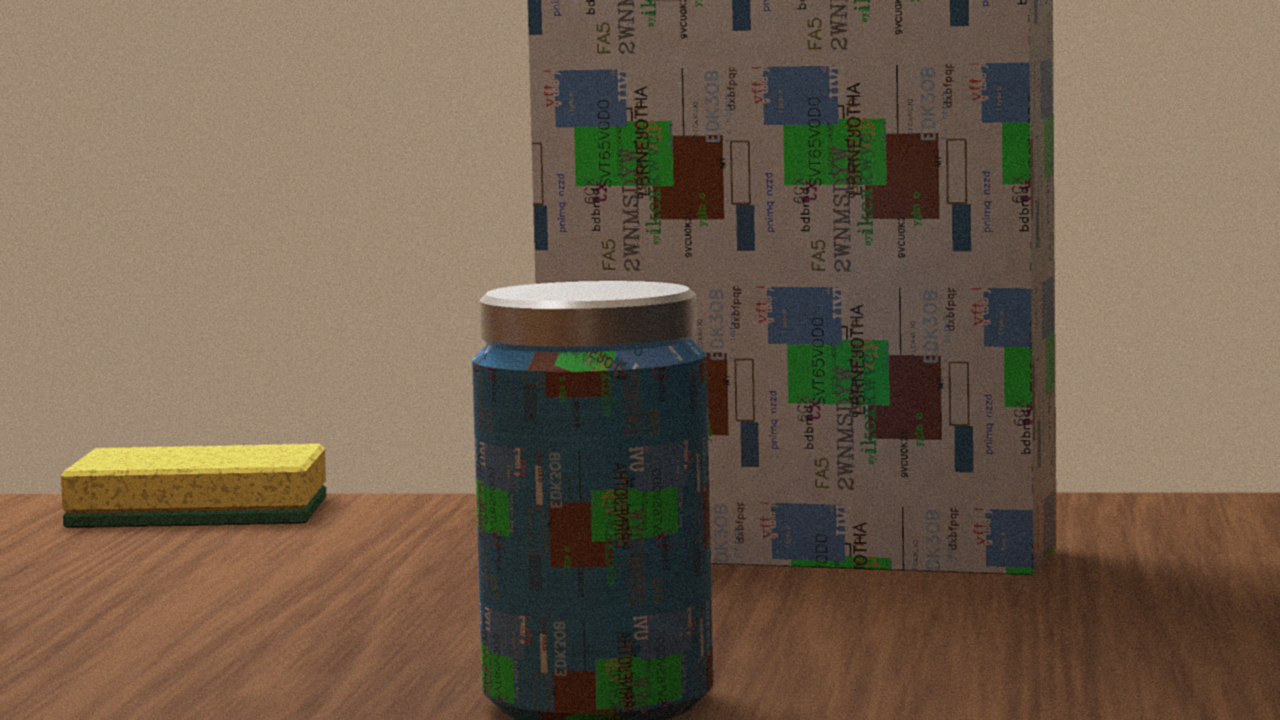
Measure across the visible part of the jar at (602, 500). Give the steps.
Real size ≈ 7.0 cm
Opposite edges: (476, 503), (709, 498)
Apparent size = √((709 - 476)² + (503 - 498)²) = 233 px
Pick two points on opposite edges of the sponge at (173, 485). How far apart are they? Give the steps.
Real size ≈ 11.0 cm
Opposite edges: (61, 488), (323, 483)
Apparent size = √((323 - 61)² + (488 - 483)²) = 262 px
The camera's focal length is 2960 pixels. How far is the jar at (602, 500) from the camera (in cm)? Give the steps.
Distance = focal length · real size / apparent size = 2960 · 7.0 / 233 = 88.9 cm
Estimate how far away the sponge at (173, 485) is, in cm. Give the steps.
Distance = focal length · real size / apparent size = 2960 · 11.0 / 262 = 124.3 cm
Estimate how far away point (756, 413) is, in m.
1.115
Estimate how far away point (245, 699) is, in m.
0.924
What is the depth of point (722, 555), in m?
1.126
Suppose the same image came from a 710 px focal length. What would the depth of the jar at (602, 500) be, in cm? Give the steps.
Distance = focal length · real size / apparent size = 710 · 7.0 / 233 = 21.3 cm
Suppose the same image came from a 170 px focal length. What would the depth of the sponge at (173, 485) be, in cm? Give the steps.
Distance = focal length · real size / apparent size = 170 · 11.0 / 262 = 7.1 cm
